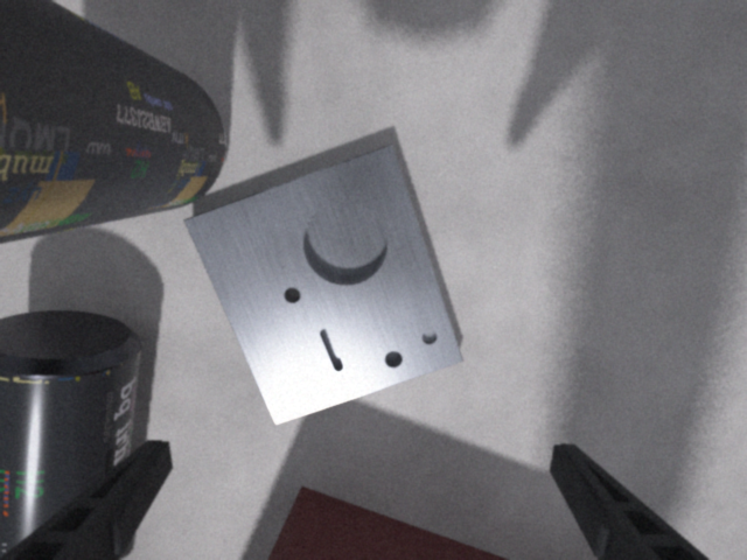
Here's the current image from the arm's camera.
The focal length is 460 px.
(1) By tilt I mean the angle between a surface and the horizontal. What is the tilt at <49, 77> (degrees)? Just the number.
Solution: 90
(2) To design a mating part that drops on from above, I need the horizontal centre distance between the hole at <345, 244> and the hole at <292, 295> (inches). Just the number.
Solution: 1
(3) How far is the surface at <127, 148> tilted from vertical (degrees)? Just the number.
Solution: 0
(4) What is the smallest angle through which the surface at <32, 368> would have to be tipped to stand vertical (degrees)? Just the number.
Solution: 43
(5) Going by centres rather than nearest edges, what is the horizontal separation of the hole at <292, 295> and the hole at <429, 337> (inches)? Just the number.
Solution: 2
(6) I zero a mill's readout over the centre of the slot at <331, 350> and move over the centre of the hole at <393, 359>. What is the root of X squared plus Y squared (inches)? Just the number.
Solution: 1
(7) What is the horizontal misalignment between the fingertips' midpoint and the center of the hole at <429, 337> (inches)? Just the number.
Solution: 1
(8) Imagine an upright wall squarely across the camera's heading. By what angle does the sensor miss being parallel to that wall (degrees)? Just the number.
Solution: 77
